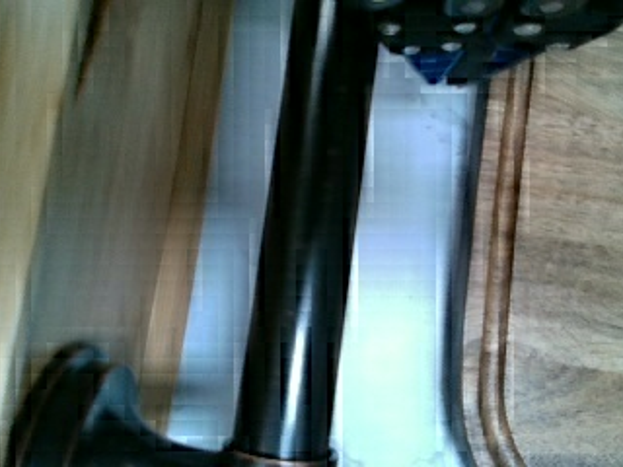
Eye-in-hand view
Operator: Which is the closer of the two, point <497, 220> or point <109, 432>?
(A) point <497, 220>
(B) point <109, 432>
Robot: B
Operator: Which is the closer of the two, point <34, 431> or point <518, 213>?
(A) point <34, 431>
(B) point <518, 213>
Robot: A
Operator: Along the viewing direction, how far away is point <561, 423>?
(A) 119.7cm
(B) 35.8cm
(C) 65.5cm
(D) 19.6cm
Robot: D
Operator: please estimate depth for point <34, 403>
(A) 5.9cm
(B) 20.3cm
(C) 10.9cm
Robot: C
Operator: What's the distance to point <460, 376> from the camera position?
(A) 20.0cm
(B) 9.8cm
Robot: A
Operator: how far between point <109, 432> and point <497, 220>
(A) 29.5cm
(B) 60.4cm
(C) 123.5cm
(D) 14.4cm
Robot: D
Operator: How long would a straight line from point <34, 403> to point <518, 213> be?
(A) 16.0cm
(B) 7.6cm
(C) 33.6cm
Robot: A
